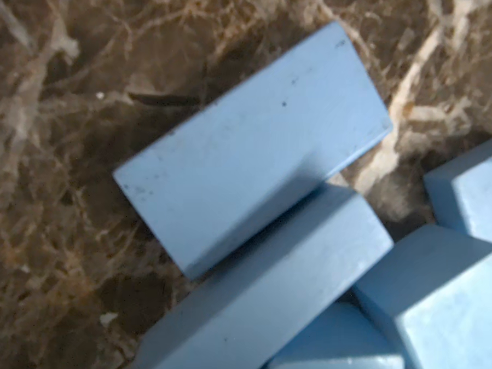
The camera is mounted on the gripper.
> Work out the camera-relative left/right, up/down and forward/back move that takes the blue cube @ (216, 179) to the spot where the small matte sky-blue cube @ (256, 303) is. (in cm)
right: 1.0 cm, then down: 2.4 cm, then back: 0.8 cm
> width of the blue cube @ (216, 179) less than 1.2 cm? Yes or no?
no
